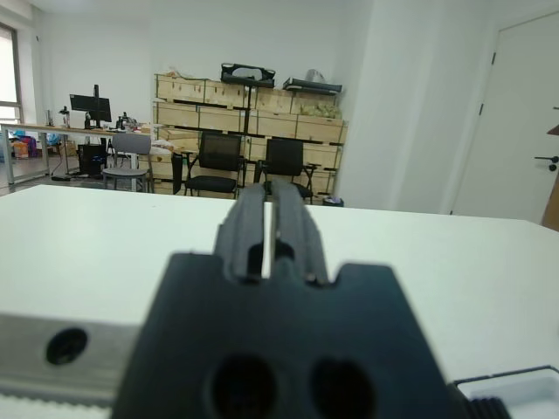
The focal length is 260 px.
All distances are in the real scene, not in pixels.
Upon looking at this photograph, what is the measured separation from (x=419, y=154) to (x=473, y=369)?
8.820ft

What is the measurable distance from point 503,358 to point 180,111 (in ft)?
10.222

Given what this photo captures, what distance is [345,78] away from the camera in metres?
2.667

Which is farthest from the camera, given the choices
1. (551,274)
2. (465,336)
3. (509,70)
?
(509,70)

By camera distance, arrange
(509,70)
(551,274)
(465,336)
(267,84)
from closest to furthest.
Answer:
(465,336), (551,274), (509,70), (267,84)

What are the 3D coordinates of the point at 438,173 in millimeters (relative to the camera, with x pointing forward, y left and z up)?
(2500, -1677, 370)

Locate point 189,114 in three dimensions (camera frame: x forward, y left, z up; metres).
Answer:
(2.842, 0.846, 1.066)

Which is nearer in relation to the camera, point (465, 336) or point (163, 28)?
point (465, 336)

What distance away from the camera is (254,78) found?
8.894ft

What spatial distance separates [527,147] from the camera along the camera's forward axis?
1.827 metres

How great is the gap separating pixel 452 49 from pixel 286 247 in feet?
10.081

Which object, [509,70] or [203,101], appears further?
[203,101]

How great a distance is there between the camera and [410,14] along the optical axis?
2.187 m

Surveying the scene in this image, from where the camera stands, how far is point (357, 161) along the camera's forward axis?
2.636m

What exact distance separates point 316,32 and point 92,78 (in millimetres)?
3279

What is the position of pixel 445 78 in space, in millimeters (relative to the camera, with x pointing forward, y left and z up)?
(2294, -1615, 1201)

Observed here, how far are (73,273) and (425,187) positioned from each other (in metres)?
2.893

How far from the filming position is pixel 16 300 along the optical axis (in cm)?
23.8

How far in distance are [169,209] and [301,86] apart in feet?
8.283

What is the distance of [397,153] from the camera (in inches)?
100.68

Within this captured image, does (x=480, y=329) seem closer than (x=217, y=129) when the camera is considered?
Yes

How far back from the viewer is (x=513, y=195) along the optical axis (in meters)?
1.905

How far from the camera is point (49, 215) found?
1.483 ft
